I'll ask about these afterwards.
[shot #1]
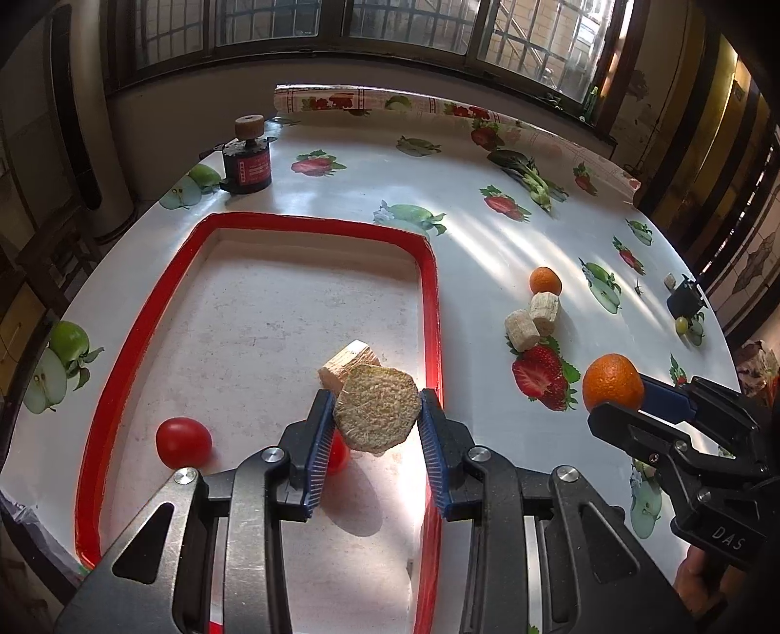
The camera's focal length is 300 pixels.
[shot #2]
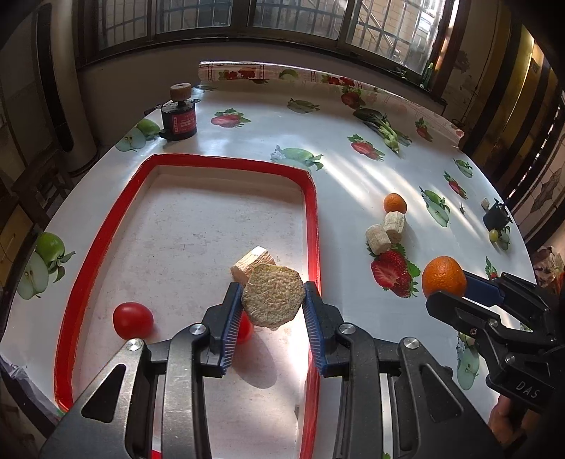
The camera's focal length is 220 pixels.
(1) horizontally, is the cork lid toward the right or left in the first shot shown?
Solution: left
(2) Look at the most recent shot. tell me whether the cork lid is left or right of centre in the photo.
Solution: left
